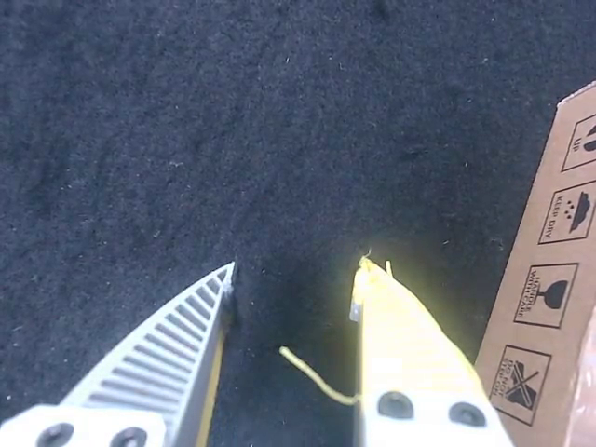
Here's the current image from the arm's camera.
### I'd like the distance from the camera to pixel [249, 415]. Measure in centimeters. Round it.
About 16 cm.

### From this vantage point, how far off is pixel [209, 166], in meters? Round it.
About 0.17 m.

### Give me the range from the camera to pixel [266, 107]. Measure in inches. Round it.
Somewhere near 7 in.

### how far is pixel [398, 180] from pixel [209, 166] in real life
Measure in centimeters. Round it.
Somewhere around 8 cm.

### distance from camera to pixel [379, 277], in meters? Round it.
It's 0.13 m away.

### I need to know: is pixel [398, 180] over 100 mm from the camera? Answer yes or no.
yes

